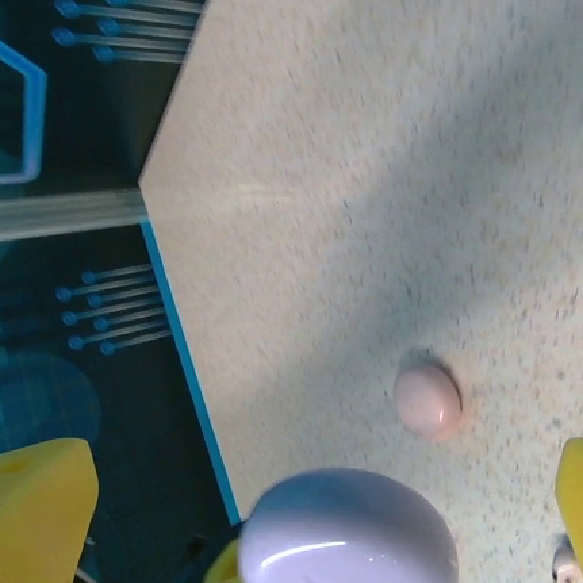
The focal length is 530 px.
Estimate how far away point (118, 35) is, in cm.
52.6
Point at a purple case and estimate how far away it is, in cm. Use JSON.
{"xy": [349, 532], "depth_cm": 10.4}
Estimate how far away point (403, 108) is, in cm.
32.5
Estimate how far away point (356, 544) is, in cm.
10.4
